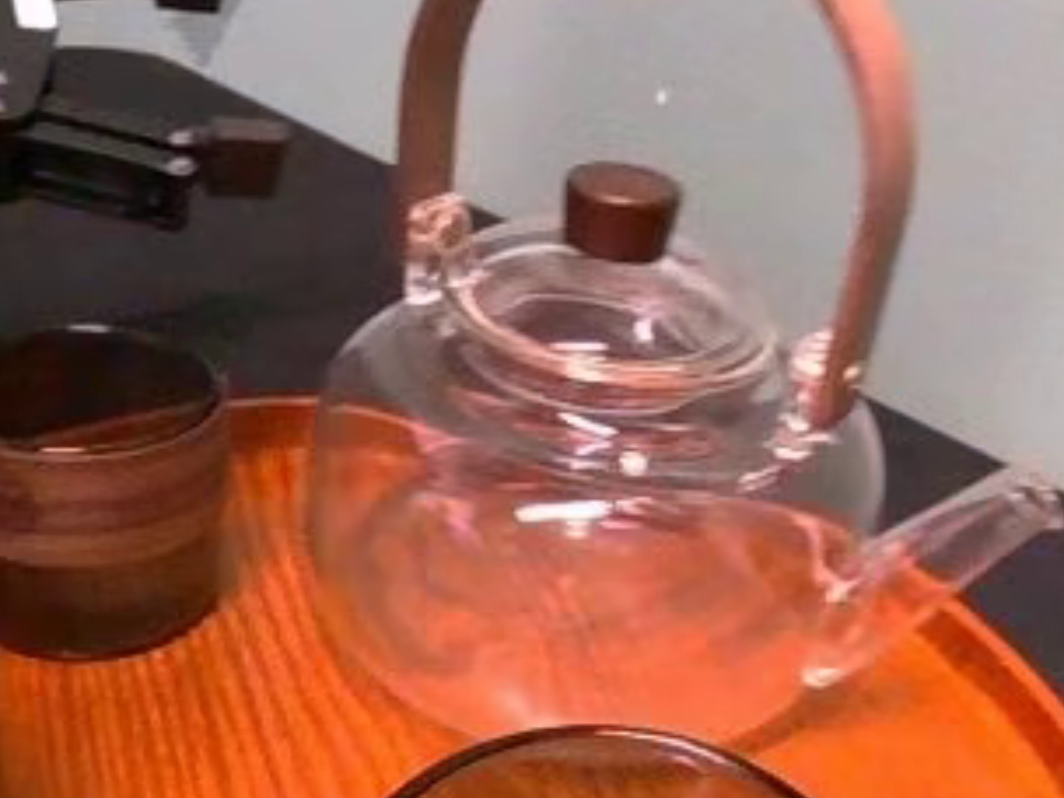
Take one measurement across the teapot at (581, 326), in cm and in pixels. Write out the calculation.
Actual size ≈ 14.1 cm
Edges: (316, 417), (903, 217)
Size in the image = √((903 − 316)² + (417 − 217)²) = 620 px
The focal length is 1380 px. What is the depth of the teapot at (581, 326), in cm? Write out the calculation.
Depth = focal length × actual size / size in the image = 1380 × 14.1 / 620 = 31.4 cm
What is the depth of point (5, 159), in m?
0.318
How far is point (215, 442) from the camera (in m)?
0.329
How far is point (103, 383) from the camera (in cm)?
35.9
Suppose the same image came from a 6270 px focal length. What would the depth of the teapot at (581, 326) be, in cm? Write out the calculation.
Depth = focal length × actual size / size in the image = 6270 × 14.1 / 620 = 142.6 cm
